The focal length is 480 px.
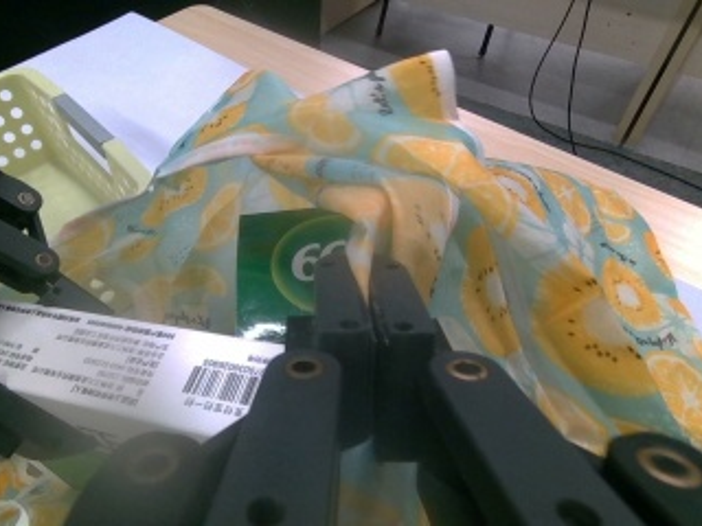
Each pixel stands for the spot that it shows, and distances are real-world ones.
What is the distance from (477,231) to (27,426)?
0.151 meters

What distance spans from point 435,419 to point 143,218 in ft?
0.579

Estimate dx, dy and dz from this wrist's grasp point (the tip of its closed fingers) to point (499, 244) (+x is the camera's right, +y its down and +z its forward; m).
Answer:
(0.052, -0.015, 0.058)

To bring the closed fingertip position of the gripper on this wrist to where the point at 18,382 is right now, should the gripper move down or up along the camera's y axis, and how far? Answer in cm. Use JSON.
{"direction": "down", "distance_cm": 2.4}

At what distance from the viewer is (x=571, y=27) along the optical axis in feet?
4.346

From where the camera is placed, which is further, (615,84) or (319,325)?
(615,84)

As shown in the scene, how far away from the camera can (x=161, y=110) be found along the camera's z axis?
0.454 meters

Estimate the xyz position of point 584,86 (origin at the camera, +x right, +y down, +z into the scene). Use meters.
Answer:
(0.760, -0.579, 1.618)

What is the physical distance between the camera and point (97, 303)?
0.484 ft

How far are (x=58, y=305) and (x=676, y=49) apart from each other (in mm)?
1502

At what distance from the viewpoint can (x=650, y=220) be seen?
15.07 inches

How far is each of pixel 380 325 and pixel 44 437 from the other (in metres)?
0.102

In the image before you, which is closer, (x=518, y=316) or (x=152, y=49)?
(x=518, y=316)

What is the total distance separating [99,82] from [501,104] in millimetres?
1369

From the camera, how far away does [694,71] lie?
4.073 feet

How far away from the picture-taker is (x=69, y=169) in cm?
38.3

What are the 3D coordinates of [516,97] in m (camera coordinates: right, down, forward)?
(0.539, -0.544, 1.606)

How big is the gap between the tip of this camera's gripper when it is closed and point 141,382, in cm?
6.0

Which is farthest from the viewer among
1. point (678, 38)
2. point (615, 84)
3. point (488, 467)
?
point (615, 84)

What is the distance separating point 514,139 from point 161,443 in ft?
1.477

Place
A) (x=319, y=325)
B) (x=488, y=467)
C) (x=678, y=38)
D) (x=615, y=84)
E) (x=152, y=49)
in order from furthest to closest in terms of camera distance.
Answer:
(x=615, y=84)
(x=678, y=38)
(x=152, y=49)
(x=319, y=325)
(x=488, y=467)

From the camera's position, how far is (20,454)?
12.4 cm

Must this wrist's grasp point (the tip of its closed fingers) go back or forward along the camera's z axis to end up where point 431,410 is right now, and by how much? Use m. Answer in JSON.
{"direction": "back", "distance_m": 0.043}

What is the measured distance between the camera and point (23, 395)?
12.1cm

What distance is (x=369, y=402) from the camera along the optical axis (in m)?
0.083

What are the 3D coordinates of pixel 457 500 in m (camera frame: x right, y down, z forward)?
(0.014, 0.032, 0.065)
